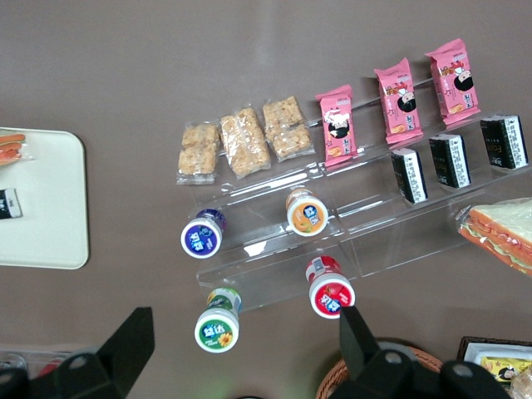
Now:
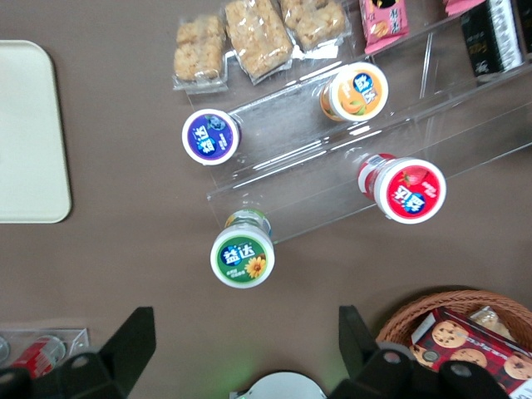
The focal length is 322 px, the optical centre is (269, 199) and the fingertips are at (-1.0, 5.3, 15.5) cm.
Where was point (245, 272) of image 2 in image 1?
[218, 342]
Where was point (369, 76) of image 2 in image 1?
[315, 207]
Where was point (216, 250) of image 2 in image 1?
[199, 327]
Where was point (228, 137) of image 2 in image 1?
[213, 241]
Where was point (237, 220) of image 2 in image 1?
[216, 299]
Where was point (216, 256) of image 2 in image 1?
[198, 331]
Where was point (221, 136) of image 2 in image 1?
[208, 240]
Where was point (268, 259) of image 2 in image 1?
[233, 335]
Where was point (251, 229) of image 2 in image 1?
[224, 314]
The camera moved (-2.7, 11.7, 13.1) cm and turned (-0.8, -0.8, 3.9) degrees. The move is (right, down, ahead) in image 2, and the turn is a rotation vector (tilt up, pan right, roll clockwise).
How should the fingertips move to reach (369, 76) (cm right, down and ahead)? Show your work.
Match in image 1: (315, 207)
Lens distortion: small
Corrected for the turn = (315, 207) rotated by (0.8, 0.8, -3.9) degrees = (320, 199)
Parallax in y = 199 - 76 = 123 px
Pixels from centre = 199 - 199 = 0 px
Depth = (focal length * move down - pixels from centre * move ahead) / parallax = (322 * 11.7 - 0 * 13.1) / 123 = (3767.4 - 0) / 123 = 3767.4 / 123 = 30.6 cm
Right of the camera: about 9.6 cm
Down from the camera: about -11.9 cm
Offset = (right, down, depth) - fingertips = (9.6, -11.9, 30.6) - (-1.0, 5.3, 15.5) = (10.6, -17.2, 15.1) cm
Would closing now pinch that exact spot? no
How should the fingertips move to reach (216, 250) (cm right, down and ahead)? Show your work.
Match in image 1: (199, 327)
Lens distortion: small
Corrected for the turn = (199, 327) rotated by (0.8, 0.8, -3.9) degrees = (213, 326)
Parallax in y = 326 - 250 = 76 px
Pixels from centre = 326 - 199 = 127 px
Depth = (focal length * move down - pixels from centre * move ahead) / parallax = (322 * 11.7 - 127 * 13.1) / 76 = (3767.4 - 1663.7) / 76 = 2103.7 / 76 = 27.7 cm
Right of the camera = (x - centre x) * depth / focal length = (216 - 269) * 27.7 / 322 = -4.6 cm
Down from the camera = (y - centre y) * depth / focal length = (250 - 199) * 27.7 / 322 = 4.4 cm
Offset = (right, down, depth) - fingertips = (-4.6, 4.4, 27.7) - (-1.0, 5.3, 15.5) = (-3.6, -0.9, 12.2) cm
Would closing now pinch that exact spot? no
